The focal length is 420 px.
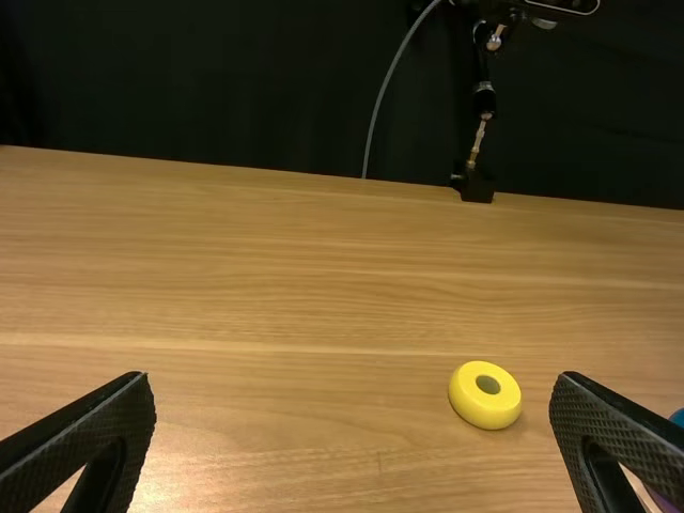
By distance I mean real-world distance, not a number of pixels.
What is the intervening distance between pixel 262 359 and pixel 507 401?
6.61 inches

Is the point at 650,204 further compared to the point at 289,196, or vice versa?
the point at 650,204

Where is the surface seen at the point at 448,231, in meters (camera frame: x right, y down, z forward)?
(0.125, -0.028, 0.512)

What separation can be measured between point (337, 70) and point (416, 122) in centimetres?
14.3

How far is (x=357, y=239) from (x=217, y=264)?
0.154m

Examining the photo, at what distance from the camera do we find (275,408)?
0.265m

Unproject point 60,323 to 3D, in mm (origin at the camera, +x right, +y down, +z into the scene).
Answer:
(-207, 50, 300)

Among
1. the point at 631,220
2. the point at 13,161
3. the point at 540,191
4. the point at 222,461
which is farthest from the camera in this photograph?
the point at 540,191

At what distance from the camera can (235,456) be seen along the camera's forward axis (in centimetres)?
23.4

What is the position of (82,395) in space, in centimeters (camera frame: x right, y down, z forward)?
(-16.1, 8.7, 25.3)

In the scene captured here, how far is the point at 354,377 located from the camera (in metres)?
0.295

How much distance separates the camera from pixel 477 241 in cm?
50.0

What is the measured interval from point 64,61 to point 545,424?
27.37 inches

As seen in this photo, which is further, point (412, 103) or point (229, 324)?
point (412, 103)

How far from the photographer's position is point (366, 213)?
1.711 feet

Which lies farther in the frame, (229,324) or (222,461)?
(229,324)

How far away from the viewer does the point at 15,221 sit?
1.309 feet

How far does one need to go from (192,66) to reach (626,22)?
63.2 cm

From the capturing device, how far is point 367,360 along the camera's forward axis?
0.311 meters

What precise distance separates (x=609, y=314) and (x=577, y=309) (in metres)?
0.033

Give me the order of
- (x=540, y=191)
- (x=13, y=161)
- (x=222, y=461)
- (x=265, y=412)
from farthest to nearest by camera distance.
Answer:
(x=540, y=191)
(x=13, y=161)
(x=265, y=412)
(x=222, y=461)

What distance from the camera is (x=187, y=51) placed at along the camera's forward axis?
564 millimetres

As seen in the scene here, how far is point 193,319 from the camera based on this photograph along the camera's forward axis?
0.324m
